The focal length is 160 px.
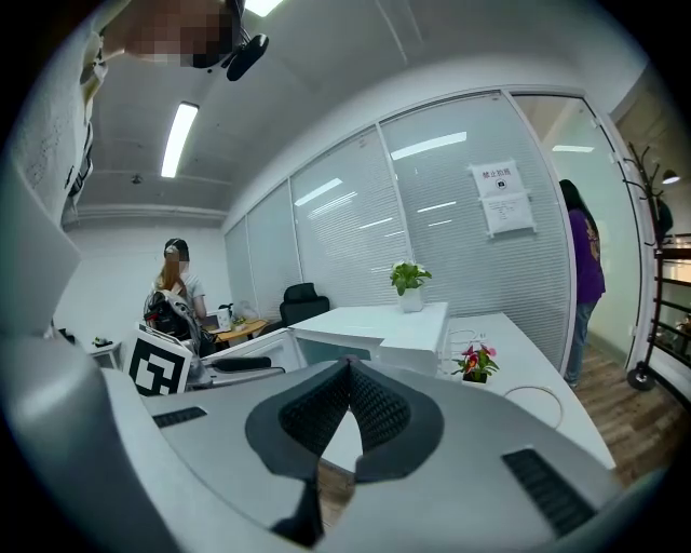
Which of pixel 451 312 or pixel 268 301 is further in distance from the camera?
pixel 268 301

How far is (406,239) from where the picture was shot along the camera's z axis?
1.14 metres

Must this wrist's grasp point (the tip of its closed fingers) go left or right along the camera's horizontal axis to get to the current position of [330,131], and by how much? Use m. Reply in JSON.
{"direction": "left", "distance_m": 0.147}

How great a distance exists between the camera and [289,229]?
1811mm

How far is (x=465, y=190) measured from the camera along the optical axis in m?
0.88

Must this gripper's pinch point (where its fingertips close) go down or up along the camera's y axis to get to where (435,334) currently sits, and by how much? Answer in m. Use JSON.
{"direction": "down", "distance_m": 0.058}

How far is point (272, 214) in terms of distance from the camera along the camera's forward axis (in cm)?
198.1

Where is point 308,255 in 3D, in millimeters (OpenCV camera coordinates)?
(-391, -215, 1680)

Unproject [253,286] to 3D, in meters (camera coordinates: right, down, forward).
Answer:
(-1.489, 0.177, 2.419)

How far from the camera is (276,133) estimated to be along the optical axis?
1861 mm

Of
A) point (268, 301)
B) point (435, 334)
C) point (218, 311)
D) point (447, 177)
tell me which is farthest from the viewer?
point (268, 301)

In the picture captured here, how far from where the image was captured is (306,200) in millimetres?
1640

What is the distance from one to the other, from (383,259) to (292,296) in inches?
37.69

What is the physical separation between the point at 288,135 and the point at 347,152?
3.748ft

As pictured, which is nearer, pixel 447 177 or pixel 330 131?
pixel 447 177

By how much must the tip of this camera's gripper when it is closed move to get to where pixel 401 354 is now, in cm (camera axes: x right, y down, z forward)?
(10.3, 8.3, 14.9)

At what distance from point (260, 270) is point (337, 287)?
55.07 inches

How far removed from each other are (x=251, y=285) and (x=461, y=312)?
279.4cm

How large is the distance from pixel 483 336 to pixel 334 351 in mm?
731

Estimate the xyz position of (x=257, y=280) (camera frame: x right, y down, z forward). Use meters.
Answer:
(-1.349, 0.068, 2.318)

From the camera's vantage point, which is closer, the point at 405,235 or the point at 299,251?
the point at 405,235

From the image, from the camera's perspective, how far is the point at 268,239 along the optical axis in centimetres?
207.1

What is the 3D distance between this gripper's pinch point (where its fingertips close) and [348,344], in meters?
0.29

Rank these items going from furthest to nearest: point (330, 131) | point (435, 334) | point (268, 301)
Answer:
point (268, 301), point (330, 131), point (435, 334)

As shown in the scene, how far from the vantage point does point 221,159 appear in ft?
7.55

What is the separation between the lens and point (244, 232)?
2.46 m

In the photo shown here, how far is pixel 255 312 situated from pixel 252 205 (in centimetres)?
173.8
